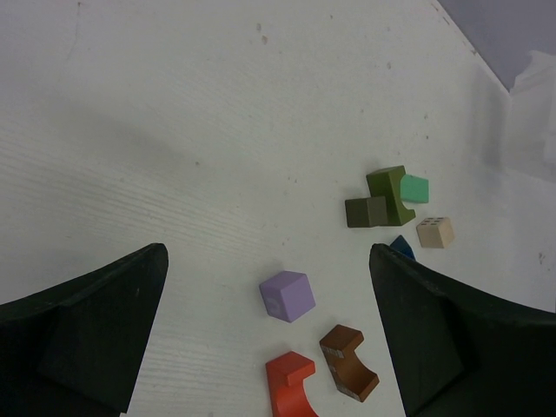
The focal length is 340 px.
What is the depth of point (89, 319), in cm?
9.8
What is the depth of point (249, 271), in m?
0.28
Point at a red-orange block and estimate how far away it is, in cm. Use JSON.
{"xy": [288, 369], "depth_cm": 26.7}
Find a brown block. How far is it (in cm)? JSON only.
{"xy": [356, 381], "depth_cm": 31.7}
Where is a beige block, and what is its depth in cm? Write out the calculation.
Location: (435, 230)
Edges: (418, 232), (453, 232)
Size in pixels = 453 − 418 = 35 px
True size ≈ 4.3 cm
Distance from the camera = focal length × true size / size in pixels = 340 × 4.3 / 35 = 41.8 cm
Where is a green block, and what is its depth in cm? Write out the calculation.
Location: (383, 182)
Edges: (384, 168), (397, 225)
Size in pixels = √((397 − 384)² + (225 − 168)²) = 58 px
True size ≈ 6.1 cm
Distance from the camera = focal length × true size / size in pixels = 340 × 6.1 / 58 = 35.8 cm
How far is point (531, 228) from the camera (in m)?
0.64
